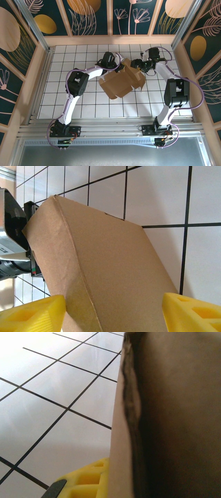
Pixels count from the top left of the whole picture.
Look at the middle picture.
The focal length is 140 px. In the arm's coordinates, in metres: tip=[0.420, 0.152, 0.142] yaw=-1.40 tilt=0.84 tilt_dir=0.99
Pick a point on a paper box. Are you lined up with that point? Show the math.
Paper box: pixel (103, 269)
Going straight down, the gripper lands at: (113, 301)
Offset right in the picture ≈ -0.008 m
Offset up in the picture ≈ 0.021 m
Picture right, in the arm's axes = (cos(yaw), sin(yaw)) = (cos(-1.40), sin(-1.40)) = (0.170, -0.985)
Picture up, in the arm's axes = (-sin(yaw), cos(yaw)) = (0.985, 0.170)
Move = offset right × picture right + offset up × picture up = -0.008 × (0.170, -0.985) + 0.021 × (0.985, 0.170) = (0.019, 0.011) m
Goal = tip + move = (0.420, 0.152) + (0.019, 0.011) = (0.439, 0.163) m
Distance to move = √(0.019² + 0.011²) = 0.022 m
Lined up (within 0.02 m)? 0.022 ≥ 0.02, so no
